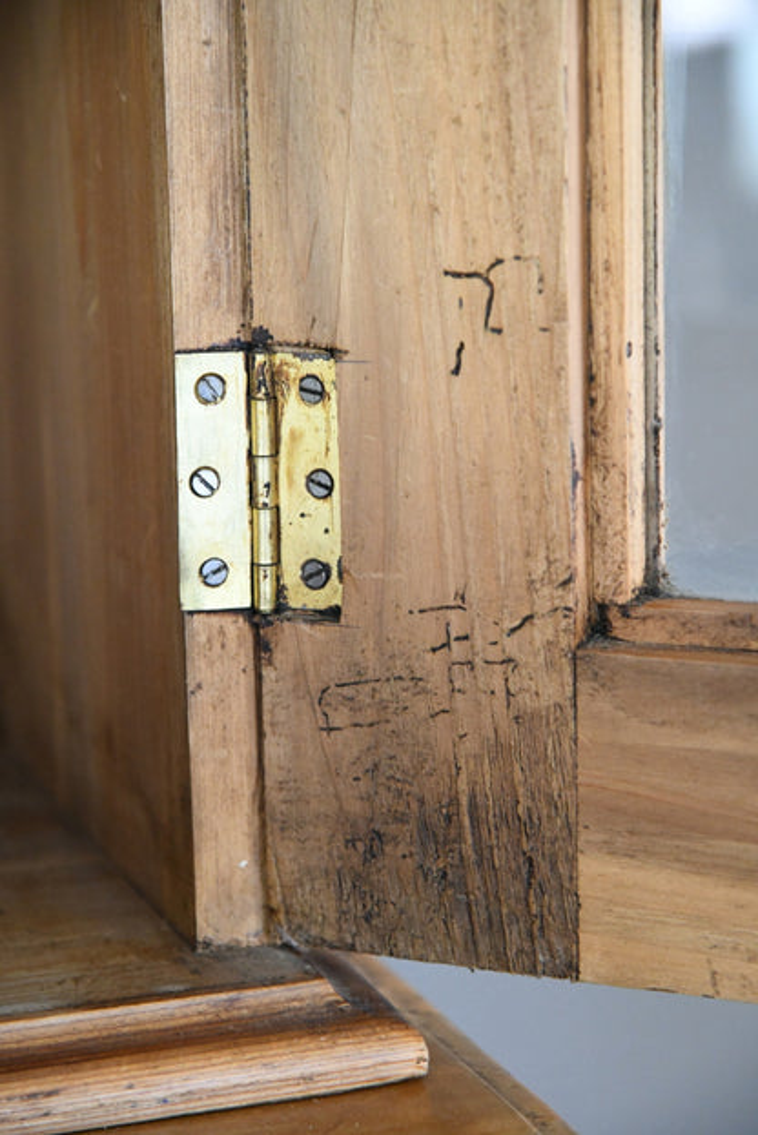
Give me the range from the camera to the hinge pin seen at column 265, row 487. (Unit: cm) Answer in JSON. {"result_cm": 45.0}
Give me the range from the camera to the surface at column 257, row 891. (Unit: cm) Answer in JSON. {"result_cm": 46.6}
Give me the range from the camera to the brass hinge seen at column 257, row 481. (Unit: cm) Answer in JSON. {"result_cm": 45.0}
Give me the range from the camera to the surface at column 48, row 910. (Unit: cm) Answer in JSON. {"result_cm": 50.1}
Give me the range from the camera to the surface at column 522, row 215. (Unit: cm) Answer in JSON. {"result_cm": 41.6}
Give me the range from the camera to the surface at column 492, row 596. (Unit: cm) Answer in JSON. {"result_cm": 42.8}
